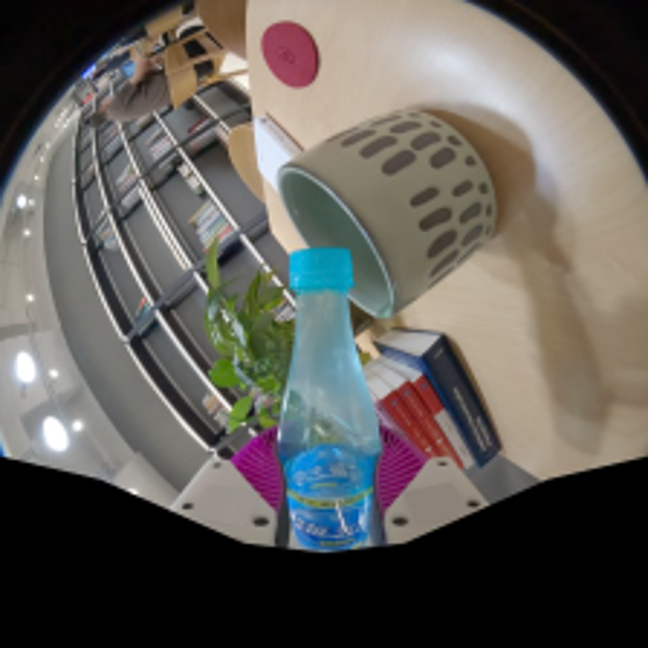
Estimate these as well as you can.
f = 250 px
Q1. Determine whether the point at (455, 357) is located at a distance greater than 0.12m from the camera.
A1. Yes.

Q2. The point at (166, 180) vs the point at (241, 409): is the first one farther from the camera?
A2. Yes.

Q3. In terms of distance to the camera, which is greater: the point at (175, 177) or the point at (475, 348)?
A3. The point at (175, 177).

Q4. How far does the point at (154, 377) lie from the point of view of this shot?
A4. 1.60m.

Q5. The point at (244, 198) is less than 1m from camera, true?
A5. No.

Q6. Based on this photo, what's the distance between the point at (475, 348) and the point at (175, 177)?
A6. 2.49m.

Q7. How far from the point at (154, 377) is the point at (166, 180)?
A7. 1.71m.

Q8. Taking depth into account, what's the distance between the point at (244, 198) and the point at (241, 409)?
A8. 1.89m.

